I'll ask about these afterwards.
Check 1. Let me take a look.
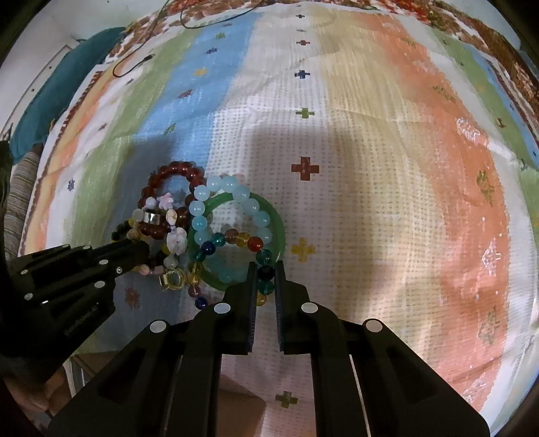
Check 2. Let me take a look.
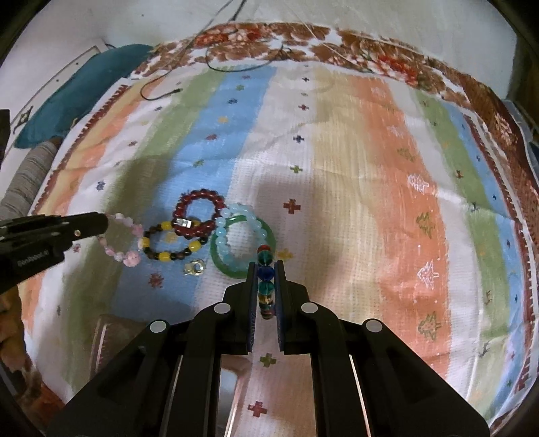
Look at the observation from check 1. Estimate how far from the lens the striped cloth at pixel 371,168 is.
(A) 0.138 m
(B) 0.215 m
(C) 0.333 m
(A) 0.138 m
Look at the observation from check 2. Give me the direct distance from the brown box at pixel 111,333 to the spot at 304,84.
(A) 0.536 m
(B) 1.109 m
(A) 0.536 m
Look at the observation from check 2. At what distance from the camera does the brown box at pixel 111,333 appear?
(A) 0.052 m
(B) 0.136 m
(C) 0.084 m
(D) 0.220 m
(B) 0.136 m
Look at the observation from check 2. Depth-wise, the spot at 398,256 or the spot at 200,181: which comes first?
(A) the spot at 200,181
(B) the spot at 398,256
(B) the spot at 398,256
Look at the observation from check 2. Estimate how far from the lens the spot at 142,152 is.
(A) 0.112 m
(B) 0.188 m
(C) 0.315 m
(C) 0.315 m
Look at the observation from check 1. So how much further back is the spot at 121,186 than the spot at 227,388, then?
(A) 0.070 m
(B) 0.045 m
(A) 0.070 m
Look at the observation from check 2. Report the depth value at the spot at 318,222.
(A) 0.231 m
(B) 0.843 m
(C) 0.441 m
(A) 0.231 m
